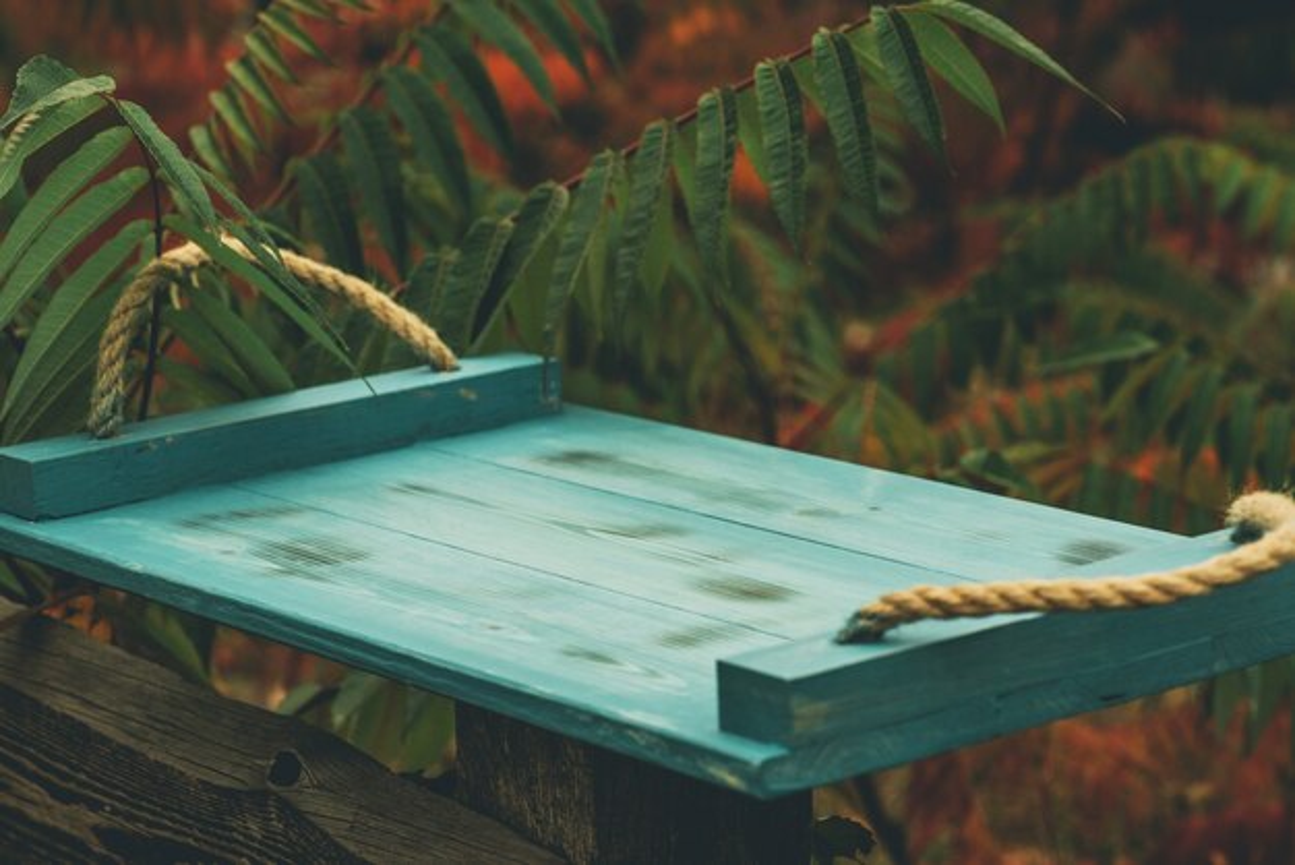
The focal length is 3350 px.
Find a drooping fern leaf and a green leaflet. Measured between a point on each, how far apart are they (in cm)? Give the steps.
Drooping fern leaf: pixel (576, 241), depth ≈ 151.7 cm
Green leaflet: pixel (642, 210), depth ≈ 150.2 cm
Offset across the image ≈ 3.3 cm
Depth offset = 151.7 - 150.2 = 1.5 cm
Total distance = sqrt(offset across the image^2 + depth offset^2) = sqrt(3.3^2 + 1.5^2) = 3.6 cm
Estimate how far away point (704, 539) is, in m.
1.277
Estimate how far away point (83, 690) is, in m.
1.387
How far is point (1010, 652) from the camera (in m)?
1.130
